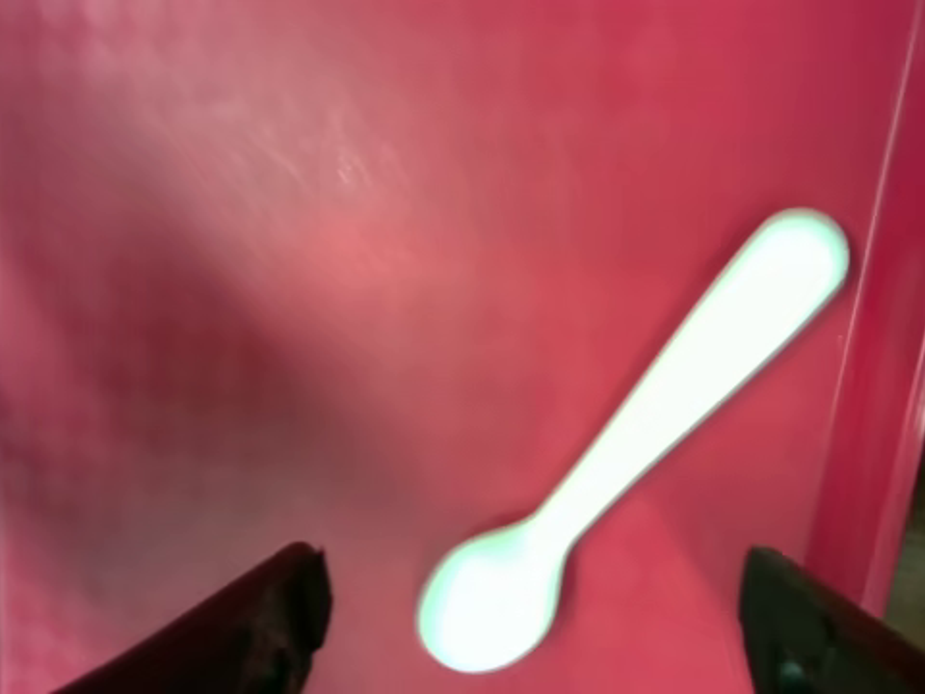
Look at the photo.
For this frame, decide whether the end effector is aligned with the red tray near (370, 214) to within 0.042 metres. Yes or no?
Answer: no
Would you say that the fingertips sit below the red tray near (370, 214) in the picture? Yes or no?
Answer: yes
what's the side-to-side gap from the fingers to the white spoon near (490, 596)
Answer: 0.011 metres to the left
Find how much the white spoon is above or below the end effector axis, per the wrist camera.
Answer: 0.065 metres down
